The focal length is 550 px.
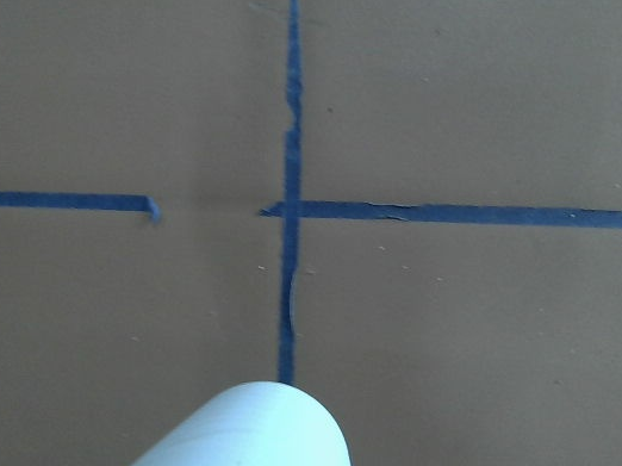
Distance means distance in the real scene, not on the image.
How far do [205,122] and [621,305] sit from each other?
0.26 metres

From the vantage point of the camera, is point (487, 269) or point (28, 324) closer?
point (487, 269)

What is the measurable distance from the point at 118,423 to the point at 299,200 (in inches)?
7.09

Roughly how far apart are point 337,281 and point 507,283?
9.5cm

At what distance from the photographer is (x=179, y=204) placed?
33.5 cm

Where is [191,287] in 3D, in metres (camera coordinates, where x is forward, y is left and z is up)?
(0.335, 0.073, -0.033)

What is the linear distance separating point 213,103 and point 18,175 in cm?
13.6

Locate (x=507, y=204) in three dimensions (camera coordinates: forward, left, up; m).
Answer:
(0.308, -0.109, 0.016)

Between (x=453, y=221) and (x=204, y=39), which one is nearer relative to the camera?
(x=453, y=221)

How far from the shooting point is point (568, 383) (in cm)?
30.3

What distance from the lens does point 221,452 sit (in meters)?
0.12

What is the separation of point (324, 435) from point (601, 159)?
23.6cm

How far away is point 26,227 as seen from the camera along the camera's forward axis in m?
0.35

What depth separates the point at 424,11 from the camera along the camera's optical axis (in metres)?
0.31

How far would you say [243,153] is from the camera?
0.33m

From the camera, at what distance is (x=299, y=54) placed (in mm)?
324

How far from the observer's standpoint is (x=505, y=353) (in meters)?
0.31

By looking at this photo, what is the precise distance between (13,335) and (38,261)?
0.168 feet

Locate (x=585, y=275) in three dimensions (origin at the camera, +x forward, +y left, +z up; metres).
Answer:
(0.302, -0.150, -0.024)

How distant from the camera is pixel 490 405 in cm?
30.9

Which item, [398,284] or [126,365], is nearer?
[398,284]
